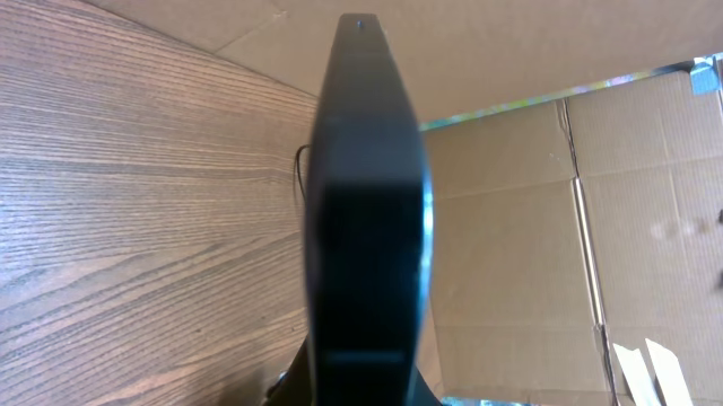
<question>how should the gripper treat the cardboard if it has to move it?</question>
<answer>Grip it lightly by an edge and avoid squeezing hard, since cardboard creases and crushes easily.</answer>
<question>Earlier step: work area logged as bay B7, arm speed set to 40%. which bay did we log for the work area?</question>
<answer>The work area was logged as bay B7.</answer>
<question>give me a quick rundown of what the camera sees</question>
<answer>A tall, dark, out-of-focus shape fills the middle of the view, running from near the top down to the bottom edge. Behind it there's a wood-grain surface on the left and brown cardboard along the top and right. A thin colourful strip runs along an edge of the cardboard at upper right.</answer>
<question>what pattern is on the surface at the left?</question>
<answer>Streaky wood grain</answer>
<question>Work out how far the point at (367, 226) is from the camera's viewpoint. In m, please. Just the number.</question>
<answer>0.045</answer>
<question>How much farther than point (109, 93) is point (598, 354) from the camera? In m, please. Just the number.</question>
<answer>0.569</answer>
<question>Check which of point (499, 370) and point (296, 164) is farther from the camera.</question>
<answer>point (499, 370)</answer>
<question>Camera-to-point (113, 326) range? In m, please. Just the number.</question>
<answer>0.338</answer>
